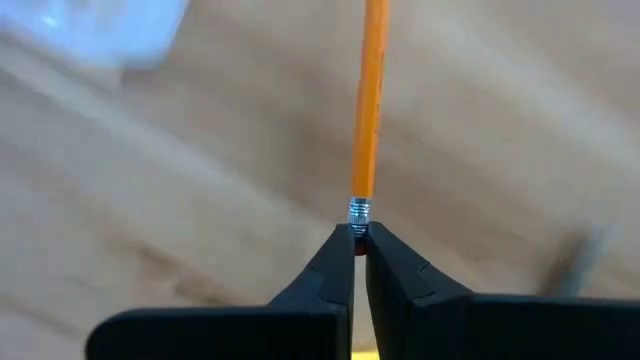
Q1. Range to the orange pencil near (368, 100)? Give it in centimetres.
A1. 10.4 centimetres.

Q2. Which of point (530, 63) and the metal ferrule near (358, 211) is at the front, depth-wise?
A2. The metal ferrule near (358, 211).

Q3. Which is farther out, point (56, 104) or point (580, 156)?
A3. Point (580, 156).

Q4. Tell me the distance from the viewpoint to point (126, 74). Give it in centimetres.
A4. 13.1 centimetres.

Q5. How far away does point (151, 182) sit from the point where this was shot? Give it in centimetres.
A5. 13.6 centimetres.

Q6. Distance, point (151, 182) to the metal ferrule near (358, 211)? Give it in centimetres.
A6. 9.0 centimetres.

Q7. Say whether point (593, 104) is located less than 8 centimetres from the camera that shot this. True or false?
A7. False.

